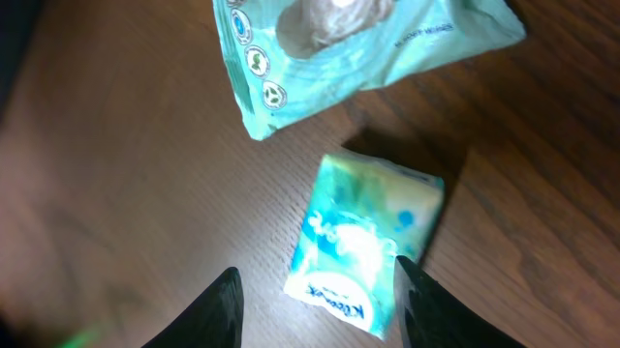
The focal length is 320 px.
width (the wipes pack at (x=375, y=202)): 2.0 in
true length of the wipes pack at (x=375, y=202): 2.8 in
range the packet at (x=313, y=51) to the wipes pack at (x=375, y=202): 2.5 in
